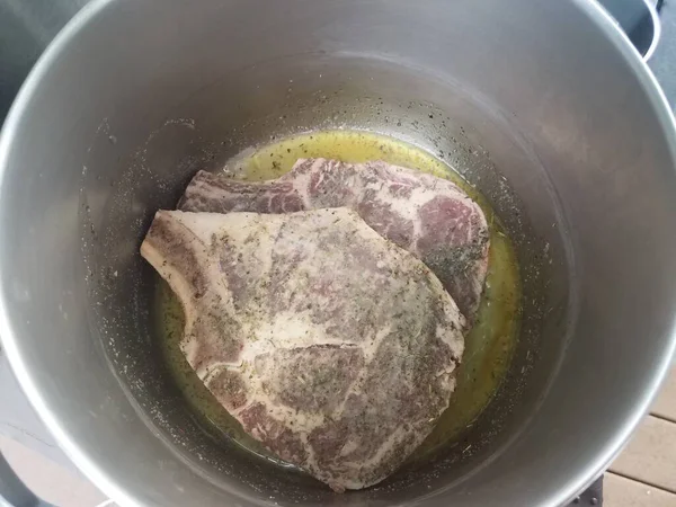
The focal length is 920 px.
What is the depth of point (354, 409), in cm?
58.4
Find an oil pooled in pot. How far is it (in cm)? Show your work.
Location: (479, 340)
Endpoints: (158, 283), (519, 303)
Span in pixels = sqrt((519 - 158)^2 + (303 - 283)^2) = 362 px
Actual span ≈ 26.2 cm
Depth = focal length * actual span / span in pixels = 920 * 26.2 / 362 = 66.6 cm
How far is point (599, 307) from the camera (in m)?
0.553
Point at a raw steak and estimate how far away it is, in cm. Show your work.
Location: (312, 335)
Endpoints: (157, 213), (432, 427)
Span in pixels = sqrt((432 - 157)^2 + (427 - 213)^2) = 348 px
Actual span ≈ 22.5 cm
Depth = focal length * actual span / span in pixels = 920 * 22.5 / 348 = 59.5 cm
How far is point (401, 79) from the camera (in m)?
0.652
